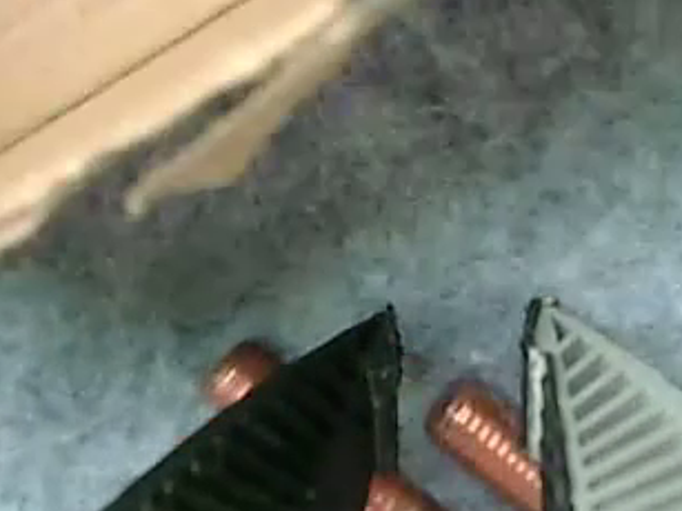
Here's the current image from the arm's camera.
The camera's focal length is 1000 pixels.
1. How far does the camera sit from the surface at (494, 327)?
approximately 0.124 metres
2. What distance separates the surface at (505, 305) from the camera?
approximately 0.123 metres
3. What is the distance between the camera and the surface at (603, 261)?
approximately 0.118 metres
4. depth from camera for the surface at (38, 101)
approximately 0.121 metres
5. How far from the camera would you say the surface at (321, 385) is?
approximately 0.113 metres
6. How much distance separates the camera from the surface at (287, 249)?
approximately 0.125 metres
7. Depth of the surface at (292, 323) from the viewer?
approximately 0.129 metres
